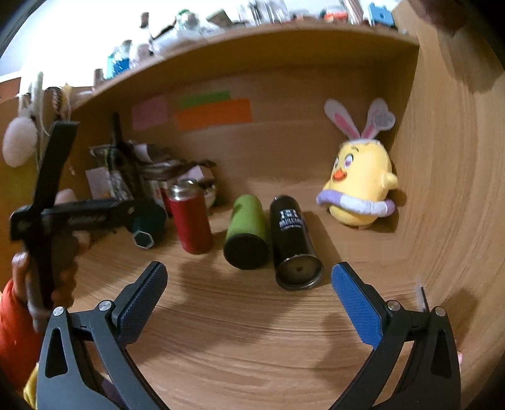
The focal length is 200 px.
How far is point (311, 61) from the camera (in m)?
0.312
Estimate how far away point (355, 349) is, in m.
0.146
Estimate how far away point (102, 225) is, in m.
0.142
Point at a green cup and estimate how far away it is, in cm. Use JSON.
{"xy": [248, 235], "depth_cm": 27.1}
